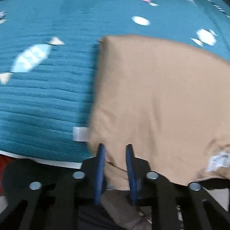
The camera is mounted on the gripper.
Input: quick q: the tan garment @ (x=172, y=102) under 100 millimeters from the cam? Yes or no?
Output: no
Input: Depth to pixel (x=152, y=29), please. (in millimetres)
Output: 308
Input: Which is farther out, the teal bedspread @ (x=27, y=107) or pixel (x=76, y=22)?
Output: pixel (x=76, y=22)
